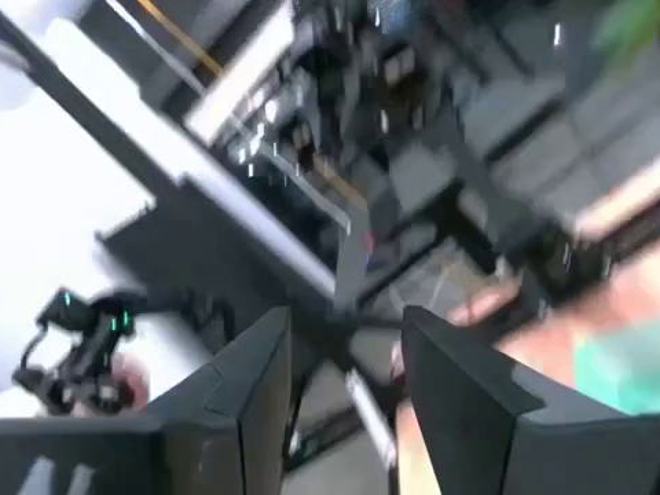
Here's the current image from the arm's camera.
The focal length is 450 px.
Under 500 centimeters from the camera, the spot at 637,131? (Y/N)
Y
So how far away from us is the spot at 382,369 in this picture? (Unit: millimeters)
927 millimeters
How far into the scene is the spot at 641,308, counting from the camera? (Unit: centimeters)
58.8 centimeters
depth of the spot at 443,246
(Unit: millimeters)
1159 millimeters
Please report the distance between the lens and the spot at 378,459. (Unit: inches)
29.2 inches
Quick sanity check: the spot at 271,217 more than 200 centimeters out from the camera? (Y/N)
Y
